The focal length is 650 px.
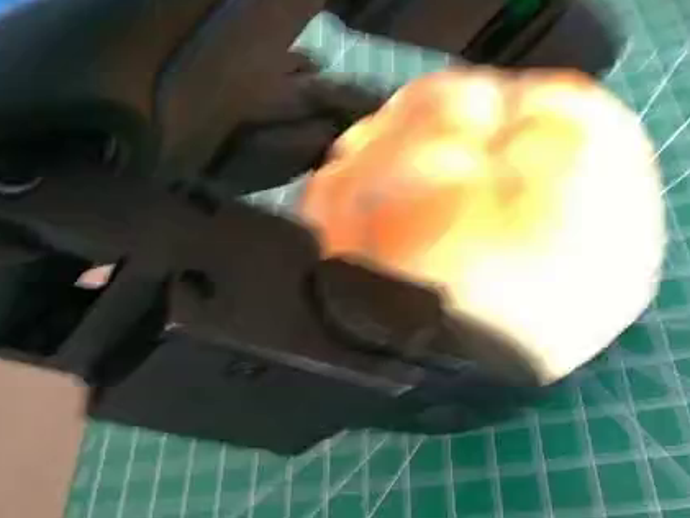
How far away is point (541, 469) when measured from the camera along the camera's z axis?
5.10 inches

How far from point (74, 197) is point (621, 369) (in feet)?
0.37

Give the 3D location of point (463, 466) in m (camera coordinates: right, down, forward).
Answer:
(0.025, 0.043, 0.136)

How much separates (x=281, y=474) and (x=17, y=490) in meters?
0.09

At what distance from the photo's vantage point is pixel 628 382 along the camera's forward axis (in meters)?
0.13

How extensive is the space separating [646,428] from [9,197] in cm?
11.8

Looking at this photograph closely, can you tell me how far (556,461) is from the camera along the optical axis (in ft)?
0.42

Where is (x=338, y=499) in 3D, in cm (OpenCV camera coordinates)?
(-0.1, 5.2, 14.2)

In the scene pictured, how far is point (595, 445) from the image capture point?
12.8 centimetres

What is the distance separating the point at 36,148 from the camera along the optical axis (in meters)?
0.07

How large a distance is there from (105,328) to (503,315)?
5.7 cm

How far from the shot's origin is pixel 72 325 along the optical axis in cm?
7.0

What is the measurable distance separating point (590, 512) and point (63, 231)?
0.352 ft

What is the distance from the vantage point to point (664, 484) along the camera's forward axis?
119 millimetres

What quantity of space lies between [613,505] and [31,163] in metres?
0.11

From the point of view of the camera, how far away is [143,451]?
6.62 inches

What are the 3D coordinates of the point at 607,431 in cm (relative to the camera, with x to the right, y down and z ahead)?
(5.2, 3.4, 12.8)

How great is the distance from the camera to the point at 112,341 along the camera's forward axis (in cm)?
7.1
